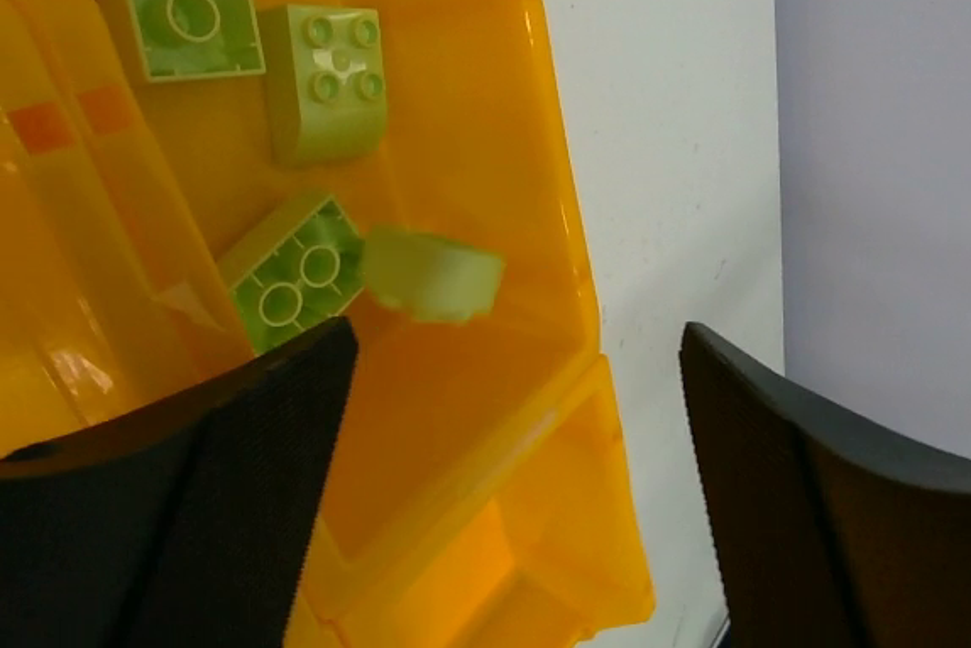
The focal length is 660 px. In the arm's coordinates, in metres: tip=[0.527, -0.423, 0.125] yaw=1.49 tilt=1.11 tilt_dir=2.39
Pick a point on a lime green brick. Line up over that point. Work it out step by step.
Lime green brick: pixel (430, 278)
Going straight down, the gripper lands at: (316, 290)
Offset right in the picture ≈ 0.017 m
Offset up in the picture ≈ 0.005 m
Picture right, in the arm's axes = (cos(yaw), sin(yaw)) = (cos(1.49), sin(1.49)) = (0.081, 0.997)
Picture up, in the arm's axes = (-sin(yaw), cos(yaw)) = (-0.997, 0.081)
Move = offset right × picture right + offset up × picture up = 0.017 × (0.081, 0.997) + 0.005 × (-0.997, 0.081) = (-0.004, 0.017) m
New position = tip + move = (0.527, -0.423) + (-0.004, 0.017) = (0.523, -0.406) m
Distance to move = √((-0.004)² + 0.017²) = 0.017 m
Lined up to begin with (within 0.02 m)? 0.017 < 0.02, so yes
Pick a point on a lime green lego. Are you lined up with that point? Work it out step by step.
Lime green lego: pixel (325, 54)
Going straight down, the gripper lands at: (316, 290)
Offset right in the picture ≈ 0.004 m
Offset up in the picture ≈ 0.070 m
Picture right, in the arm's axes = (cos(yaw), sin(yaw)) = (cos(1.49), sin(1.49)) = (0.081, 0.997)
Picture up, in the arm's axes = (-sin(yaw), cos(yaw)) = (-0.997, 0.081)
Move = offset right × picture right + offset up × picture up = 0.004 × (0.081, 0.997) + 0.070 × (-0.997, 0.081) = (-0.069, 0.010) m
New position = tip + move = (0.527, -0.423) + (-0.069, 0.010) = (0.458, -0.413) m
Distance to move = √((-0.069)² + 0.010²) = 0.070 m
Lined up (within 0.02 m)? 0.070 ≥ 0.02, so no
